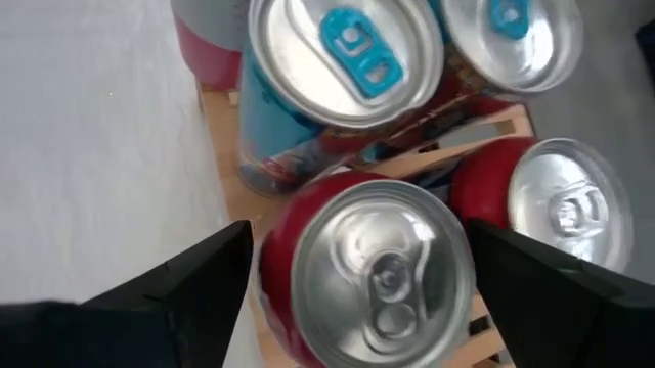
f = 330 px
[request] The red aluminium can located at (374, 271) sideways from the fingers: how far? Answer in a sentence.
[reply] The left/right gap between the gripper fingers and the red aluminium can located at (374, 271) measures 0.2 cm right.
